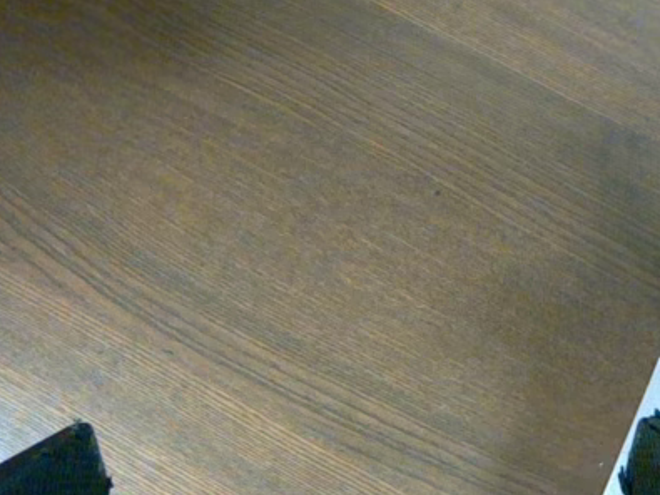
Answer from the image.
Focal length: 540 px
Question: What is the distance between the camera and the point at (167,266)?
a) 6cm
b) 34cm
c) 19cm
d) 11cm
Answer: b)

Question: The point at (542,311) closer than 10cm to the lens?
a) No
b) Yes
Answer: a)

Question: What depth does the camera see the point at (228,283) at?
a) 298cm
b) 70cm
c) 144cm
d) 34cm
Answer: d)

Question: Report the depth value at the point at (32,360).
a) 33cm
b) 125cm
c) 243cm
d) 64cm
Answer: a)

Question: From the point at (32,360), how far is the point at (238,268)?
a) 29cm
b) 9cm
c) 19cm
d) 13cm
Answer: d)

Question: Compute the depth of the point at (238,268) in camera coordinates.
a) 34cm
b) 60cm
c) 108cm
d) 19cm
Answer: a)

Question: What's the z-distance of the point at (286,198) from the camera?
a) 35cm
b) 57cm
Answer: a)

